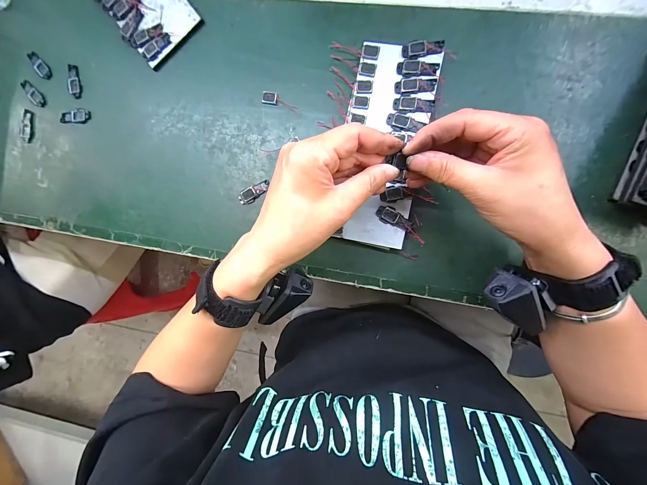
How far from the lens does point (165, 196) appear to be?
13.27 inches

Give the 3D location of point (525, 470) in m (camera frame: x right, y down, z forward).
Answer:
(0.136, 0.155, 0.188)

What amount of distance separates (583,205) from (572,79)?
125mm

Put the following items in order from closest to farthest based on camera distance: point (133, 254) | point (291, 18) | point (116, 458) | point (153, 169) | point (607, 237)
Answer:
1. point (116, 458)
2. point (607, 237)
3. point (291, 18)
4. point (153, 169)
5. point (133, 254)

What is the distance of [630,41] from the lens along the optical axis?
0.261 meters

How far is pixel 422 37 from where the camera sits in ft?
0.900

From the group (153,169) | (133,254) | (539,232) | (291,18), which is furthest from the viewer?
(133,254)

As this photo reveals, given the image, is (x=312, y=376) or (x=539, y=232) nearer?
(x=539, y=232)

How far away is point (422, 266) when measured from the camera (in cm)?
30.3

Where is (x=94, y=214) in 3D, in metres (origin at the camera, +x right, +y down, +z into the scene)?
(-0.288, -0.035, 0.350)

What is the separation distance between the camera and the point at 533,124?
17.9 cm

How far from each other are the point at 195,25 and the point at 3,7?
0.264m

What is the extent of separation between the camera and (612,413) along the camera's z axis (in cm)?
24.6

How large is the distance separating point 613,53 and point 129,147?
1.714 ft

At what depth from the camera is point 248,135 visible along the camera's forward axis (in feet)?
1.052

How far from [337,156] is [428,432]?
0.225m

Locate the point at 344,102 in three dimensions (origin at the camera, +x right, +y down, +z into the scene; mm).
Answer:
(22, -151, 300)

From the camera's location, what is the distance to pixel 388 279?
0.309 meters

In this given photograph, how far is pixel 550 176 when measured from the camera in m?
0.181

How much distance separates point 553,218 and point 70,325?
33.71 inches

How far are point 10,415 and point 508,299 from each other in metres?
1.535

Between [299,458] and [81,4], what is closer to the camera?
[299,458]
